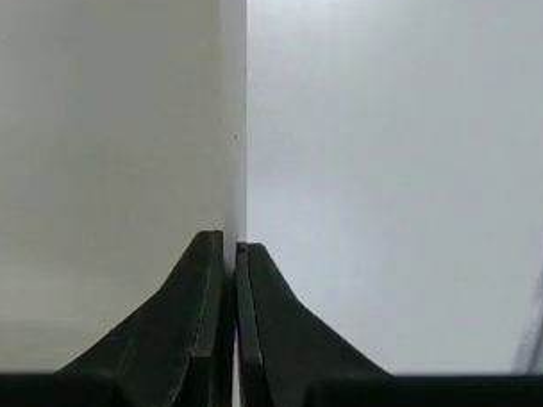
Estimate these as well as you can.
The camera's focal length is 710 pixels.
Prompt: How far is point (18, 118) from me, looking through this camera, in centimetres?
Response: 24.3

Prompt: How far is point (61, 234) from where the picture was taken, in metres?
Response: 0.257

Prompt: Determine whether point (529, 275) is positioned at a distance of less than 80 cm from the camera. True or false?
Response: true

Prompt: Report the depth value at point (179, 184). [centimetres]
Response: 25.4

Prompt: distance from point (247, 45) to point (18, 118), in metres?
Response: 0.088

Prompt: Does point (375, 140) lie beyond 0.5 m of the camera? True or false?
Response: false

